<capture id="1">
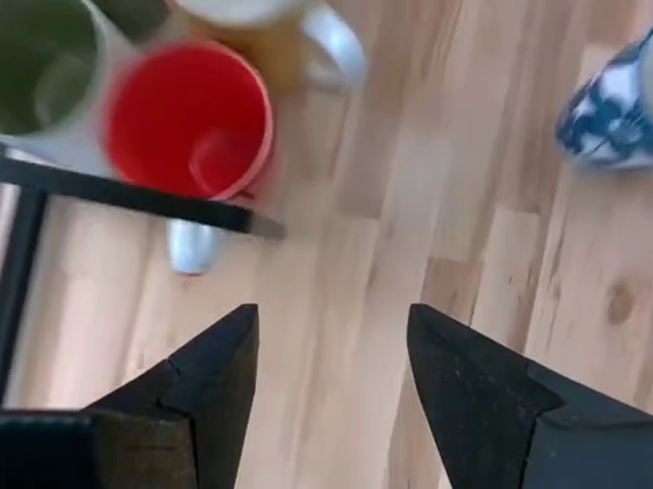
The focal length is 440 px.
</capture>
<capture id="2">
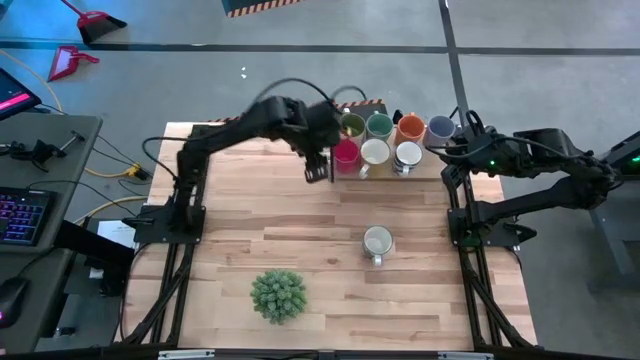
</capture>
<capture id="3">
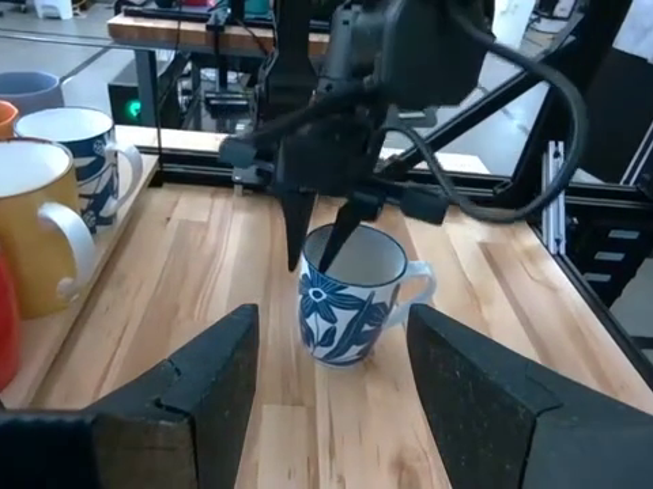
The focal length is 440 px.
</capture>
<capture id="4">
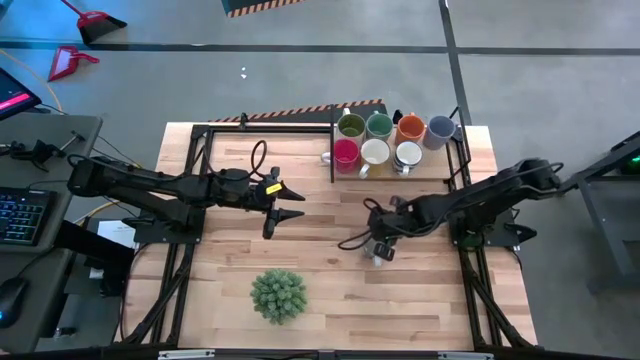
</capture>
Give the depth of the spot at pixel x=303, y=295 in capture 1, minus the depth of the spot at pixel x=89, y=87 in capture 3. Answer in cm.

-275.4 cm

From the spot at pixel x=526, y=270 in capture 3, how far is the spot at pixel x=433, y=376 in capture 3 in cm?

About 51.4 cm

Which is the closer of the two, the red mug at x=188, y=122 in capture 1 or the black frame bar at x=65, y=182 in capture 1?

The black frame bar

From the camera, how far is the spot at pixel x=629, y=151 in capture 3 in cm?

About 255.4 cm

